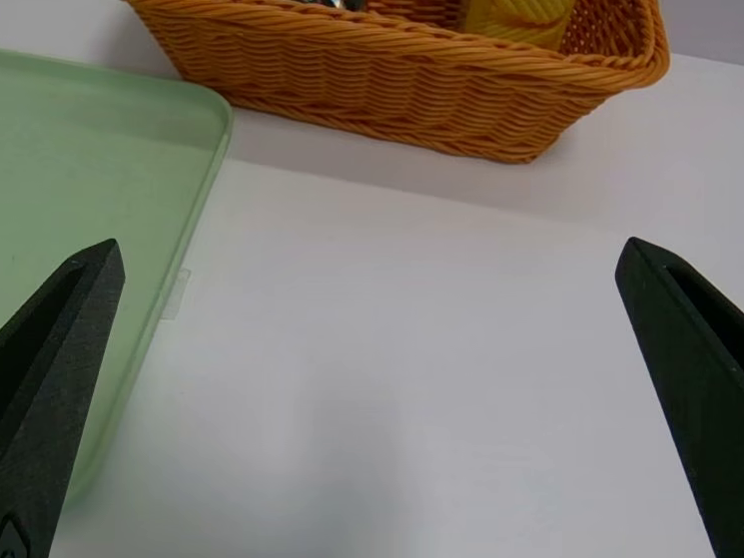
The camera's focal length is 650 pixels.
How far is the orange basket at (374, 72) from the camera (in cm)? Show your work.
Real size ≈ 26.3 cm
Opposite edges: (159, 43), (666, 43)
Apparent size = 666 - 159 = 507 px
Depth = focal length · real size / apparent size = 650 · 26.3 / 507 = 33.7 cm
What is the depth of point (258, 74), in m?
0.364
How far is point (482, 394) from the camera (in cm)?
28.7
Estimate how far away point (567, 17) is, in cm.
37.4
